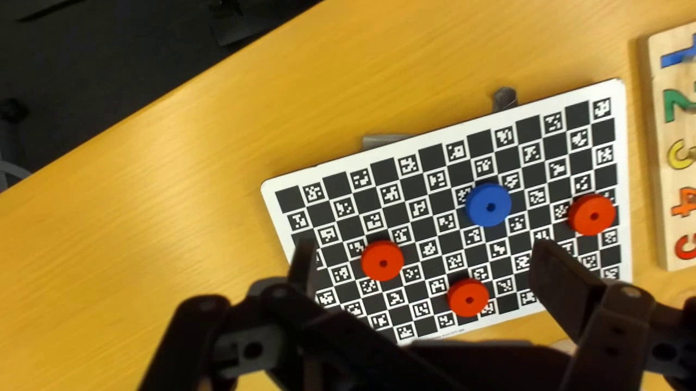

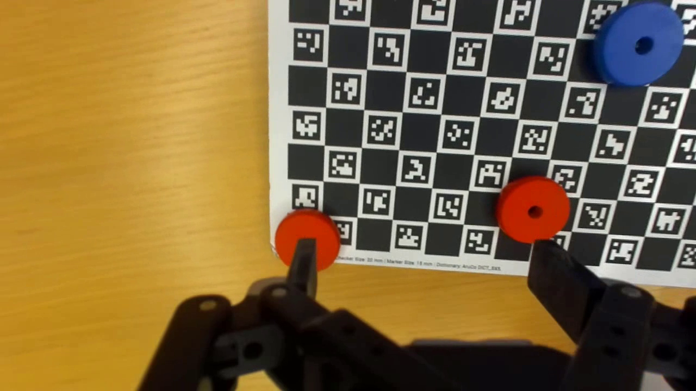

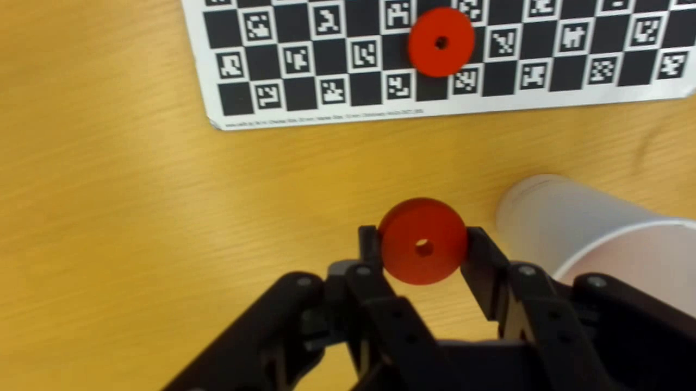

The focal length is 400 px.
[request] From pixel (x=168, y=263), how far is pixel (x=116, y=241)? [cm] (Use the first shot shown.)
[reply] About 4.7cm.
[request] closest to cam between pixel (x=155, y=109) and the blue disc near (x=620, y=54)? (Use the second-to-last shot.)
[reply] The blue disc near (x=620, y=54).
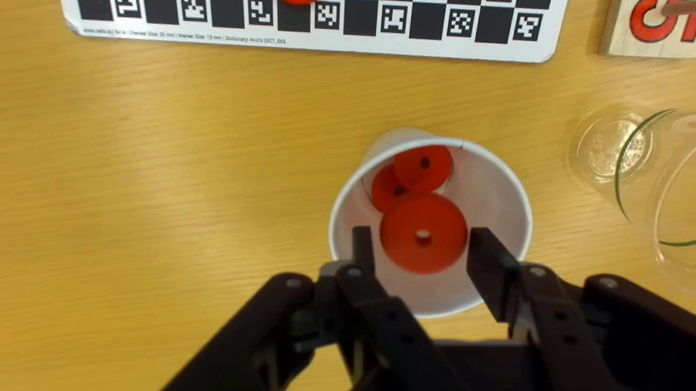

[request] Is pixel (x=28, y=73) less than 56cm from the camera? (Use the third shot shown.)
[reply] Yes.
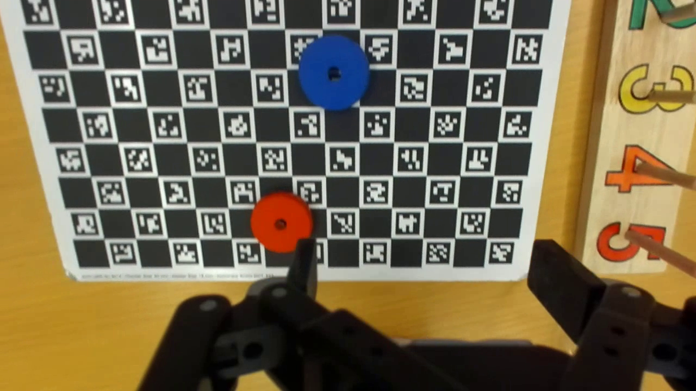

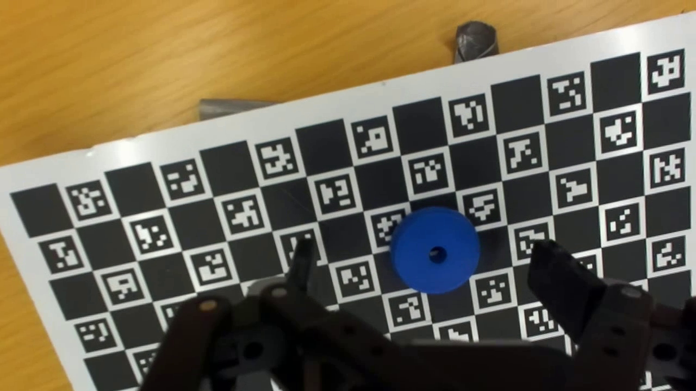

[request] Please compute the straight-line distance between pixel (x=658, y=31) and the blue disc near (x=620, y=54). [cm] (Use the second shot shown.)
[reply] About 1.8cm.
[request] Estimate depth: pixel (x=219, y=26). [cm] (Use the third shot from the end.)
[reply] About 24.3cm.
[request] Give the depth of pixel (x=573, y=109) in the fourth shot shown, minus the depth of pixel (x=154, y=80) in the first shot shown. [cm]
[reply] -103.1cm.
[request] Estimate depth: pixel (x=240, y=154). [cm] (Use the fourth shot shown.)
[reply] About 27.8cm.
